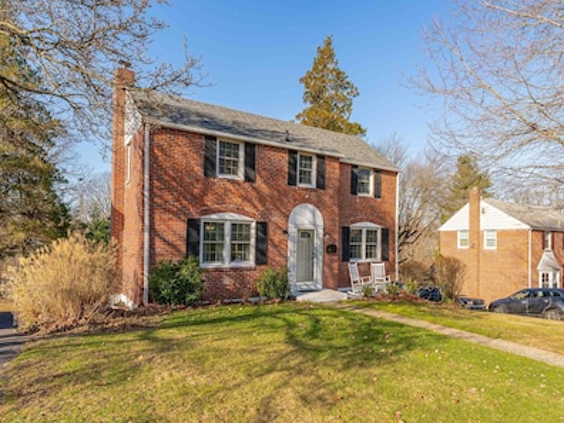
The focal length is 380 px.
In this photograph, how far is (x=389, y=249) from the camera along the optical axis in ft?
54.8

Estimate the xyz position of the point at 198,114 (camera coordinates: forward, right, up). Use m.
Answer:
(14.29, -2.82, 3.39)

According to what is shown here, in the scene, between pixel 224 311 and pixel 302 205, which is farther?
pixel 302 205

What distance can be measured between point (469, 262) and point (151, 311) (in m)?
21.9

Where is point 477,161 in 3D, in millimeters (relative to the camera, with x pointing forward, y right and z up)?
(7361, 4007, 1004)

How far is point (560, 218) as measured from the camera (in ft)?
25.9

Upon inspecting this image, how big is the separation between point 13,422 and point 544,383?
20.9 feet

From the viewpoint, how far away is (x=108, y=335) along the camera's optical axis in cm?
835

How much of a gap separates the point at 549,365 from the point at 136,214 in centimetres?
1192

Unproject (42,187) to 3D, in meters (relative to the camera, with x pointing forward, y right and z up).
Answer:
(18.24, -10.21, 0.97)

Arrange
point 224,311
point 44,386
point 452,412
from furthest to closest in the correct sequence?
point 224,311, point 44,386, point 452,412

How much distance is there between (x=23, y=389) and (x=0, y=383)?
21.1 inches

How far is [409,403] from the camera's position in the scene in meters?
4.19

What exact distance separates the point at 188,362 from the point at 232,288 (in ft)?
22.5

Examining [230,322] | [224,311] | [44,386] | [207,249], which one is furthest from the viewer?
[207,249]

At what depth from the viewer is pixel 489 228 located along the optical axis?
80.5 feet

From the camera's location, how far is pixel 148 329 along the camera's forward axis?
882cm

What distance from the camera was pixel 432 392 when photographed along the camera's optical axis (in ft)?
14.8

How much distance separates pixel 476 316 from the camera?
32.7 feet

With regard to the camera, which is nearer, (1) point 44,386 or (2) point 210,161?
(1) point 44,386

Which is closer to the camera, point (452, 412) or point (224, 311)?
point (452, 412)

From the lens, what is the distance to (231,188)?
13.4m

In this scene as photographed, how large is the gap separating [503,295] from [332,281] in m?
15.4
